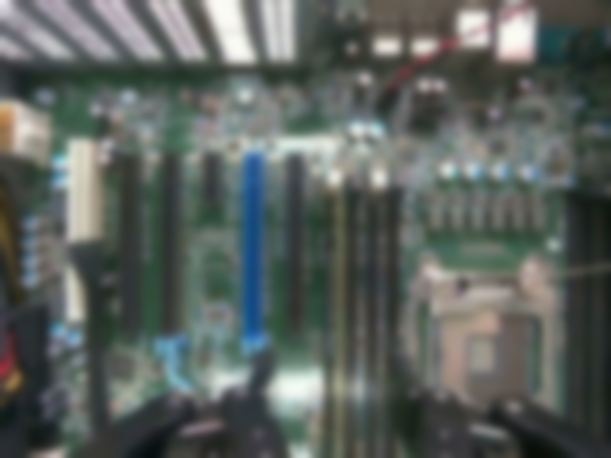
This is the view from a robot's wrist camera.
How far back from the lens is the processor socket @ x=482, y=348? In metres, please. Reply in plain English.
0.190 m from the camera.
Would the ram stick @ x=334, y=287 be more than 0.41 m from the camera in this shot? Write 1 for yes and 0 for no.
0
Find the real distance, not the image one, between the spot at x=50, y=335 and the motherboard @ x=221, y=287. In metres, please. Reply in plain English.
Straight line: 0.088 m.
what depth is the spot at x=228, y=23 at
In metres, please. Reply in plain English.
0.148 m from the camera.
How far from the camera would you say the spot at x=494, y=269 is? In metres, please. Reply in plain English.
Roughly 0.192 m.
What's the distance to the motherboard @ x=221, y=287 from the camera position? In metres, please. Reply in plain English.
About 0.189 m.
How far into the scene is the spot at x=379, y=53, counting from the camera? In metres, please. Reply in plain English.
I'd say 0.177 m.
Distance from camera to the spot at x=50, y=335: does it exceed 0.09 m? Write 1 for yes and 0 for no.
1
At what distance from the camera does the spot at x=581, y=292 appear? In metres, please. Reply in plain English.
Depth: 0.191 m.
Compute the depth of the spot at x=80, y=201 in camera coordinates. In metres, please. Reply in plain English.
0.176 m, roughly.
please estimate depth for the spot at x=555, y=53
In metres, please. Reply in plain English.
Estimated at 0.190 m.
